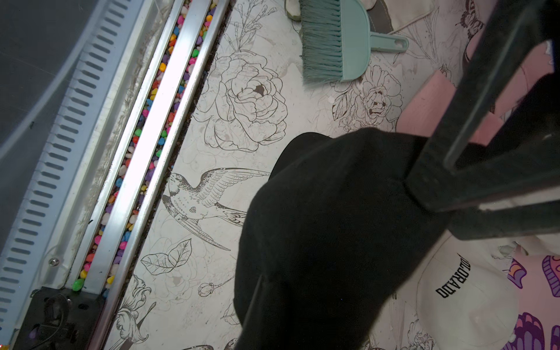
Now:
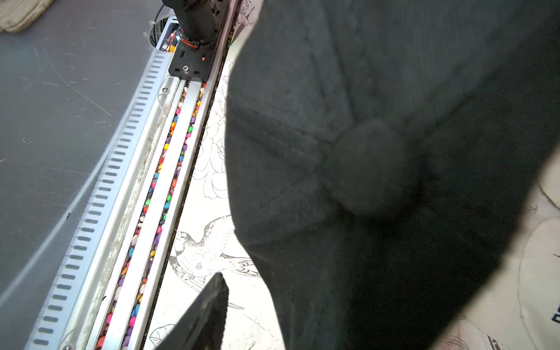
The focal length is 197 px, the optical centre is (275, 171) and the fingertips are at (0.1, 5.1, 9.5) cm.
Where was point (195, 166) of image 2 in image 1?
[197, 105]
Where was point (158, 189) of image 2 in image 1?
[151, 120]
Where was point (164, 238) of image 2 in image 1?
[157, 176]
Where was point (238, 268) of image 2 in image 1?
[230, 218]
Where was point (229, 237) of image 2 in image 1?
[226, 189]
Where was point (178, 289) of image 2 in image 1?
[170, 224]
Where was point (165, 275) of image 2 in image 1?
[157, 211]
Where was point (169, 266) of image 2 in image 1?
[161, 203]
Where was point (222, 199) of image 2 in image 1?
[224, 151]
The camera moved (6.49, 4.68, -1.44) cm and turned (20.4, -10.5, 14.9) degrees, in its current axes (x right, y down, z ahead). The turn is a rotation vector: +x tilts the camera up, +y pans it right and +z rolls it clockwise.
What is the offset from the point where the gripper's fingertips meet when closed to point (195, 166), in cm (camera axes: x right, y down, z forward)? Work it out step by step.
In image 1: (197, 105)
Lens distortion: small
Corrected for the turn = (197, 105) rotated by (-20.4, 10.5, -14.9) degrees = (234, 194)
Parallax in x = 234 - 195 = 39 px
Pixels from centre = 234 - 275 = -41 px
Depth = (focal length * move right - pixels from centre * move ahead) / parallax = (197 * 6.49 - (-41) * (-1.44)) / 39 = (1278.53 - 59.04) / 39 = 1219.49 / 39 = 31.3 cm
Right of the camera = (x - centre x) * depth / focal length = (195 - 275) * 31.3 / 197 = -12.7 cm
Down from the camera = (y - centre y) * depth / focal length = (166 - 171) * 31.3 / 197 = -0.8 cm
Offset = (right, down, depth) - fingertips = (-12.7, -0.8, 31.3) - (0.1, 5.1, 9.5) = (-12.8, -5.9, 21.8) cm
Is that point where the fingertips would close? no
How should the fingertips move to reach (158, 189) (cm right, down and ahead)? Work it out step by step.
In image 1: (151, 120)
Lens distortion: small
Corrected for the turn = (151, 120) rotated by (-20.4, 10.5, -14.9) degrees = (197, 218)
Parallax in x = 197 - 158 = 39 px
Pixels from centre = 197 - 275 = -78 px
Depth = (focal length * move right - pixels from centre * move ahead) / parallax = (197 * 6.49 - (-78) * (-1.44)) / 39 = (1278.53 - 112.32) / 39 = 1166.21 / 39 = 29.9 cm
Right of the camera: about -17.6 cm
Down from the camera: about 2.6 cm
Offset = (right, down, depth) - fingertips = (-17.6, 2.6, 29.9) - (0.1, 5.1, 9.5) = (-17.7, -2.5, 20.4) cm
Is that point where the fingertips would close? no
